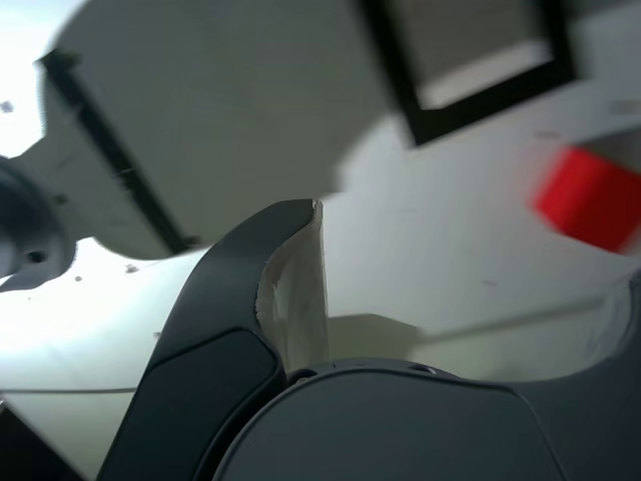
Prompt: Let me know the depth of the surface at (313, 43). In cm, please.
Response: 21.7

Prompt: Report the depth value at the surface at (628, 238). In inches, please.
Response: 7.9

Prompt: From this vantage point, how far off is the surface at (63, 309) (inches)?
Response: 13.3

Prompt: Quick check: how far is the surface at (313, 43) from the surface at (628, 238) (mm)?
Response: 197

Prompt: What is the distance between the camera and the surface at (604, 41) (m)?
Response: 0.197

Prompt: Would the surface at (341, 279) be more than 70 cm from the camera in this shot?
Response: nope

